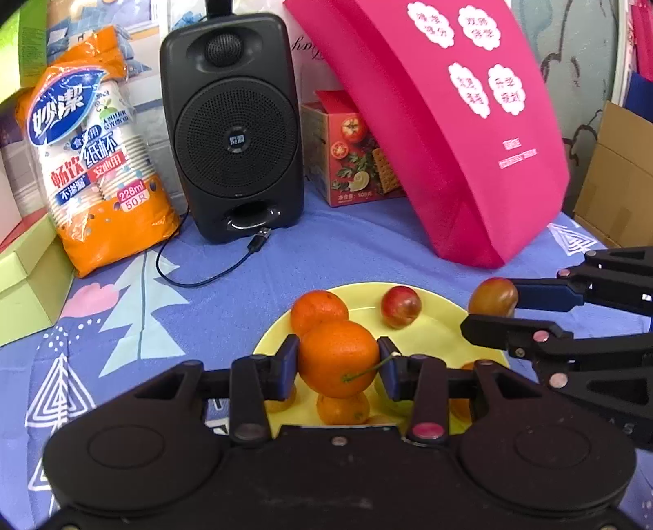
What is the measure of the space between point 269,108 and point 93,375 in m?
0.284

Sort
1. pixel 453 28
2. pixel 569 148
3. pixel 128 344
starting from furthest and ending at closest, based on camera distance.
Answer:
pixel 569 148 → pixel 453 28 → pixel 128 344

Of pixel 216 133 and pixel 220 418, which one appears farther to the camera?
pixel 216 133

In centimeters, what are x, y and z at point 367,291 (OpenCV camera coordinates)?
(2.4, 1.8, 24.7)

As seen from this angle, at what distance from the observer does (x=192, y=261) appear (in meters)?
0.290

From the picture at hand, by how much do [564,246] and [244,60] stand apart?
0.421 meters

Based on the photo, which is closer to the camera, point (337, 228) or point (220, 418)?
point (220, 418)

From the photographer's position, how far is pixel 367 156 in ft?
1.082

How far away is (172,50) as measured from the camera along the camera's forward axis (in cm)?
18.3

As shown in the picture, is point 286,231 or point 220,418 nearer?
point 220,418

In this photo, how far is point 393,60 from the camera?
0.731 ft

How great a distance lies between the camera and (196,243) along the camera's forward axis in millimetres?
316

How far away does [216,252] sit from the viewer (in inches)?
11.91

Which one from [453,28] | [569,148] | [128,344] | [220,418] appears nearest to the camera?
[220,418]

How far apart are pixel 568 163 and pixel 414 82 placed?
0.936 m

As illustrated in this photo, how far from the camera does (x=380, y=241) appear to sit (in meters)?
0.308

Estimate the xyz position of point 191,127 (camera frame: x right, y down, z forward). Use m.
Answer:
(-0.131, -0.127, 0.228)

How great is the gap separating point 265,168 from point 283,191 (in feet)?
0.110

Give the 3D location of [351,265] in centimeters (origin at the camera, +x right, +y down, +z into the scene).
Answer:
(1.2, -0.4, 28.5)

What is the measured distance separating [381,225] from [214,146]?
0.630 feet

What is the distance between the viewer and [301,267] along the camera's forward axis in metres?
0.284

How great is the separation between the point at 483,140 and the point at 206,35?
0.933ft

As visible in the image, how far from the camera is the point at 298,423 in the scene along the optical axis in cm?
17.5
